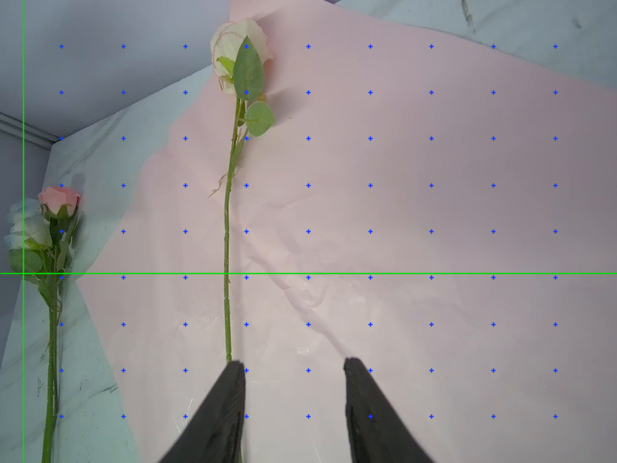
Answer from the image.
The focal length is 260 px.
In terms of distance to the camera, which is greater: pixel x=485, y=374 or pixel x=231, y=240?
pixel x=231, y=240

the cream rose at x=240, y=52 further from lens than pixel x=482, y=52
yes

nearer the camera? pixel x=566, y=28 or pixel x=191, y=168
pixel x=566, y=28

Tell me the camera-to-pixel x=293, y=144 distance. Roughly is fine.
289 millimeters

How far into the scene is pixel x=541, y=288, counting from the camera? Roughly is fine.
188 millimeters

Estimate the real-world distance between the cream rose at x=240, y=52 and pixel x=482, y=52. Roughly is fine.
229 millimeters

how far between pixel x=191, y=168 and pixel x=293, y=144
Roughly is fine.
161 millimeters

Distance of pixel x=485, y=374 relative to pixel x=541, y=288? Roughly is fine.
66 millimeters

